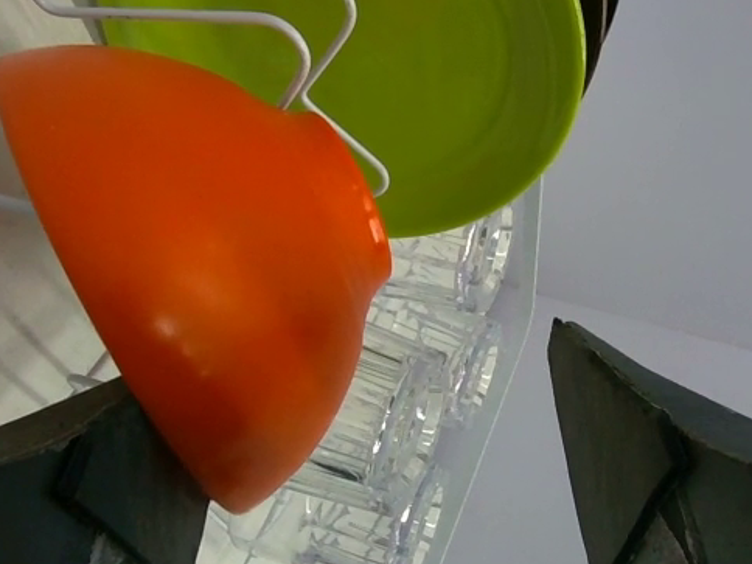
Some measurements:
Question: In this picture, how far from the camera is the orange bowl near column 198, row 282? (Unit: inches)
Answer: It's 4 in away.

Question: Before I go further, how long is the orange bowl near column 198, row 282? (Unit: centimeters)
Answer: 8 cm, roughly.

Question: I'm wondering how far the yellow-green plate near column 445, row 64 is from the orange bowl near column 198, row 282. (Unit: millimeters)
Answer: They're about 133 mm apart.

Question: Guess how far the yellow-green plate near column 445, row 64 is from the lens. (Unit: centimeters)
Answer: It's about 20 cm away.

